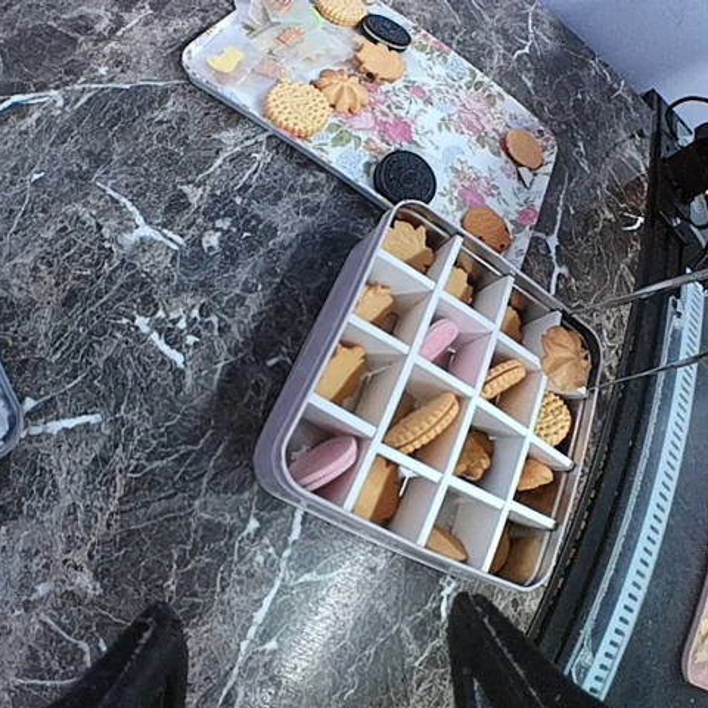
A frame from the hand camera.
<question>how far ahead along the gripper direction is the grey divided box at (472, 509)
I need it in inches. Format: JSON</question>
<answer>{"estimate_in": 6.4}</answer>
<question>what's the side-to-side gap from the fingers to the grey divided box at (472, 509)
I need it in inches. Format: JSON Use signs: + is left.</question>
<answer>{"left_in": -3.8}</answer>
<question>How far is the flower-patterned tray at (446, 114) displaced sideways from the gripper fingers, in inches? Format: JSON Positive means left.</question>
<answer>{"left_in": -4.5}</answer>
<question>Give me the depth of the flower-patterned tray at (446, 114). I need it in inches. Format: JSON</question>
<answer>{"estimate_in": 15.4}</answer>
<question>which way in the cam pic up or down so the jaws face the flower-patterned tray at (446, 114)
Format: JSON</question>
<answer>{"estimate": "up"}</answer>
